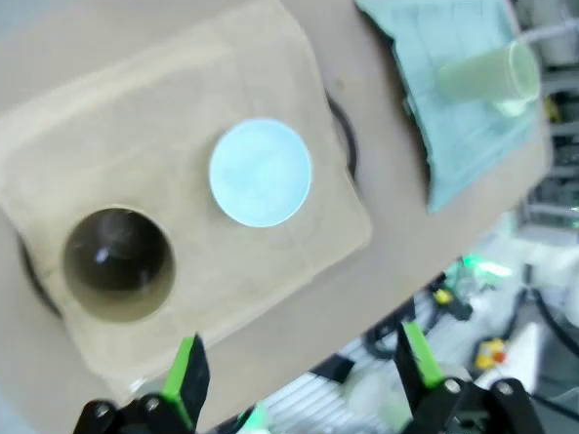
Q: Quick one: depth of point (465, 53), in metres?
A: It's 0.551 metres away.
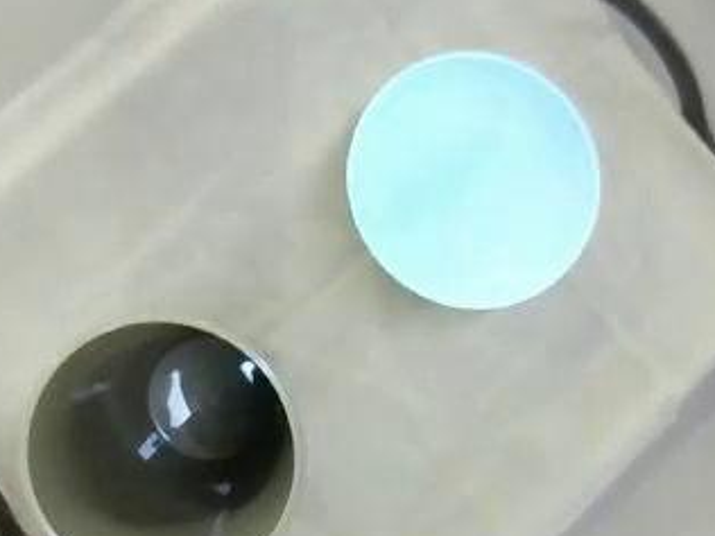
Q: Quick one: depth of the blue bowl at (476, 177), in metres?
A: It's 0.360 metres away.
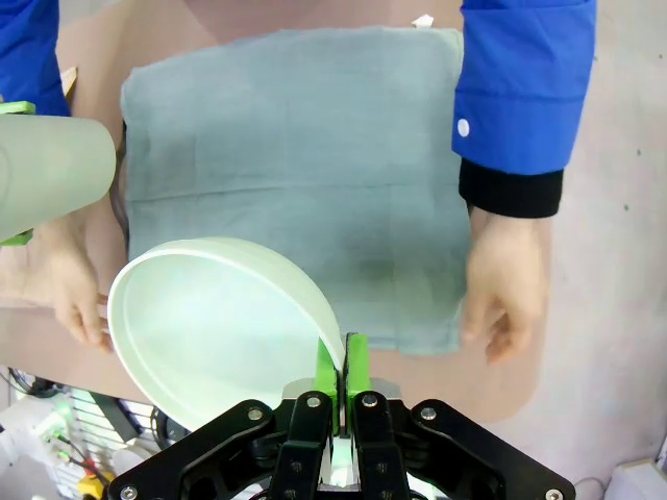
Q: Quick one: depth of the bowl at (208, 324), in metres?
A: It's 0.160 metres away.
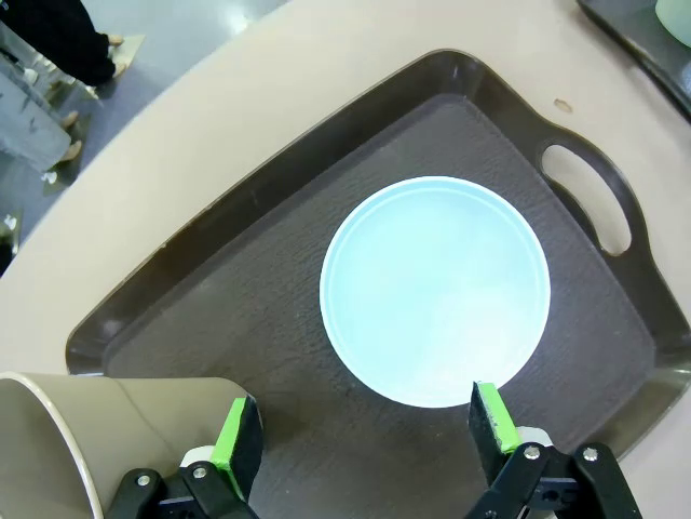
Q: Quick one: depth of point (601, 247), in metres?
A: It's 0.221 metres away.
